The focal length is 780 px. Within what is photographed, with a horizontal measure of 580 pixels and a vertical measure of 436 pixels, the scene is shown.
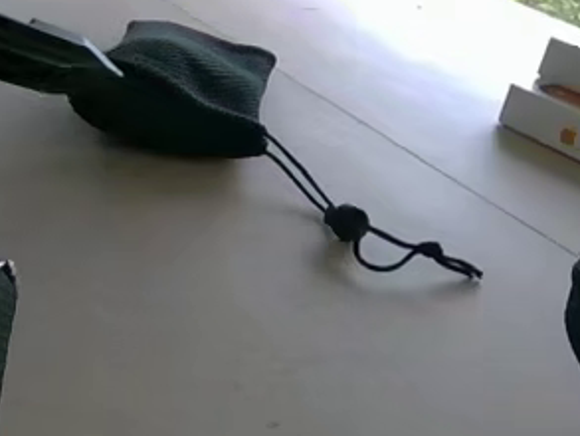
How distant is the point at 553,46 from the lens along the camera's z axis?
1.681 ft

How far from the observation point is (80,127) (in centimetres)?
39.6

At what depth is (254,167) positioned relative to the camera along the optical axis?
1.299ft

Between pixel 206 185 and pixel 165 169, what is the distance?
0.023 meters

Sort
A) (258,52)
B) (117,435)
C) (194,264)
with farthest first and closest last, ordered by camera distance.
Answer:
(258,52), (194,264), (117,435)

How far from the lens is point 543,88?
1.659 feet

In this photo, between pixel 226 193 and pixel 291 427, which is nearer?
pixel 291 427

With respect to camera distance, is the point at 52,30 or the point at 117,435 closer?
the point at 117,435

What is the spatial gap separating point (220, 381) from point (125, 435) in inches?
1.58

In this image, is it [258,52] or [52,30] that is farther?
[258,52]

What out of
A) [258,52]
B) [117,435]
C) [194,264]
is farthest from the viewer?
[258,52]

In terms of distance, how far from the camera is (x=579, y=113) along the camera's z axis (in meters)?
0.479

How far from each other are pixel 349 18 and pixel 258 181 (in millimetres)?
333

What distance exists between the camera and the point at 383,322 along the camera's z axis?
0.303 metres

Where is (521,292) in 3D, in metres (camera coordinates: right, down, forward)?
(0.098, 0.032, 0.342)

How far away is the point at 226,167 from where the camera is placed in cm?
39.0

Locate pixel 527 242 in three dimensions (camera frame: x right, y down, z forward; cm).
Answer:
(11.2, 1.2, 38.3)

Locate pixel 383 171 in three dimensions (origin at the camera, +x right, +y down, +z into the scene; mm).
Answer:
(49, -24, 423)

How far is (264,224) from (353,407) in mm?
113

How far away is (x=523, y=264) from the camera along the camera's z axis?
36.4 cm

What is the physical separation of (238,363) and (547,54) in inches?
13.60

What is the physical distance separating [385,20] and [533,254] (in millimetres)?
366

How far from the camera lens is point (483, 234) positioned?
0.382 meters
